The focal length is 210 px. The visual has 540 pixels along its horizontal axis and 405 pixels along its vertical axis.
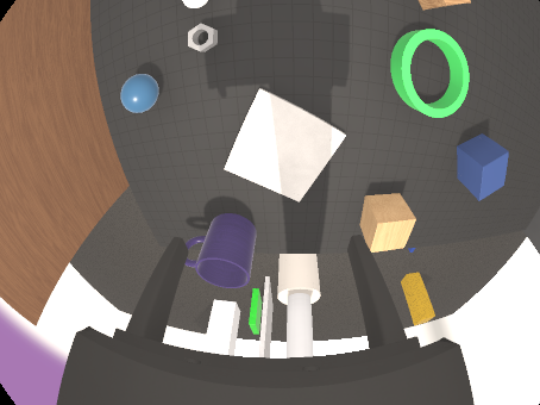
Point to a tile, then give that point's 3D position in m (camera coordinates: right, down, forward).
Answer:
(282, 145), at (0.013, -0.060, 0.212)

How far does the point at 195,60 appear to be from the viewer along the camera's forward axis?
16.4 cm

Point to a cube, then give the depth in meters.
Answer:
(385, 222), 0.208 meters

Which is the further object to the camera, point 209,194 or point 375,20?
point 209,194

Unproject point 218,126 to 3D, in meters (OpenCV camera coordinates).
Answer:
(-0.057, -0.082, 0.210)

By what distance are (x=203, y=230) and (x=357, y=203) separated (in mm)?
232

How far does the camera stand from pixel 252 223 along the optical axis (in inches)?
11.58

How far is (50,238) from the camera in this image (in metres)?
0.267

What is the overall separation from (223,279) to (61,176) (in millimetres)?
457

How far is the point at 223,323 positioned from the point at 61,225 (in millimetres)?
2383

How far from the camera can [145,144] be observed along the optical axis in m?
0.225

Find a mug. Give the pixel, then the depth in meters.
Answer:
(228, 247), 0.239 meters

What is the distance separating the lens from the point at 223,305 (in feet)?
7.888

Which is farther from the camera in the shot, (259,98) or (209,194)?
(209,194)

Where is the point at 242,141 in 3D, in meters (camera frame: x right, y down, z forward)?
(-0.030, -0.065, 0.211)

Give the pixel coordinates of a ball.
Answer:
[139,93]

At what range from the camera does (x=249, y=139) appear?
0.210 m

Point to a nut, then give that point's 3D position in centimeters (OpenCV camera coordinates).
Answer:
[196,33], at (-7.2, -16.0, 14.2)

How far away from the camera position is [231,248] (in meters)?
0.239

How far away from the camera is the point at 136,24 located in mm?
131

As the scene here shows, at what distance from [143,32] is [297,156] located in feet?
0.755

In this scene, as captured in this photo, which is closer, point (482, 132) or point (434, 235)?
point (482, 132)
